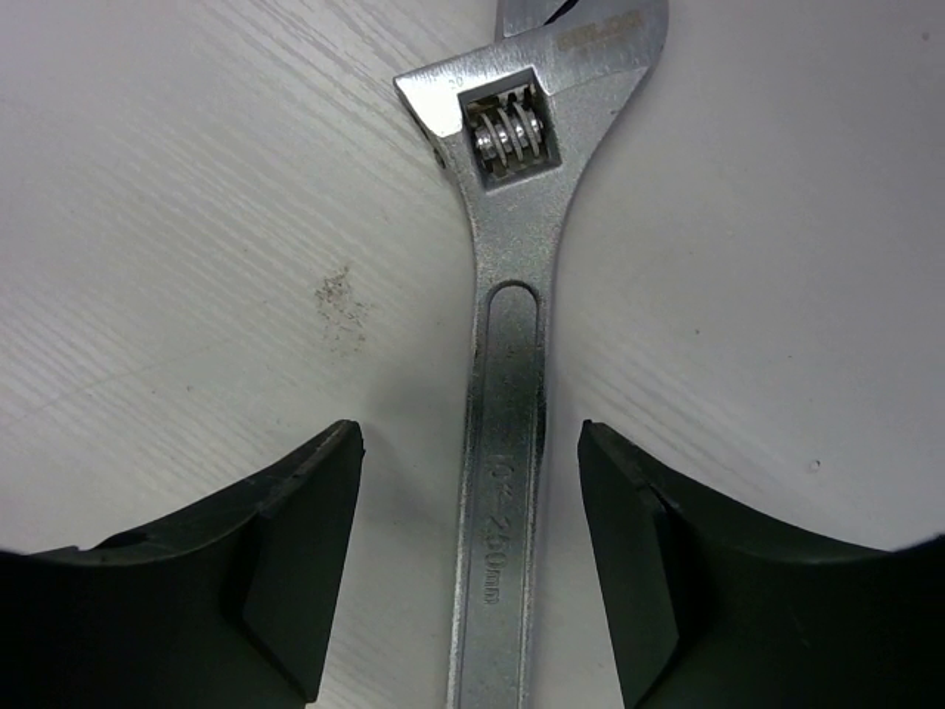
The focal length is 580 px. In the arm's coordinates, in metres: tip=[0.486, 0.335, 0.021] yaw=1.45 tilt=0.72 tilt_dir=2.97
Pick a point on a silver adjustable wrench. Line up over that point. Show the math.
Silver adjustable wrench: pixel (501, 443)
Spot straight below the gripper: (466, 428)
Offset right in the image ≈ 0.009 m
Offset up in the image ≈ -0.005 m
Image right, in the arm's axes = (cos(yaw), sin(yaw)) = (cos(1.45), sin(1.45)) = (0.121, 0.993)
Image up, in the arm's axes = (-sin(yaw), cos(yaw)) = (-0.993, 0.121)
Move = offset right × image right + offset up × image up = 0.009 × (0.121, 0.993) + (-0.005) × (-0.993, 0.121) = (0.006, 0.008) m
New position = tip + move = (0.486, 0.335) + (0.006, 0.008) = (0.492, 0.343) m
Distance to move = √(0.006² + 0.008²) = 0.010 m
Lined up before moving (within 0.02 m)? 0.010 < 0.02, so yes
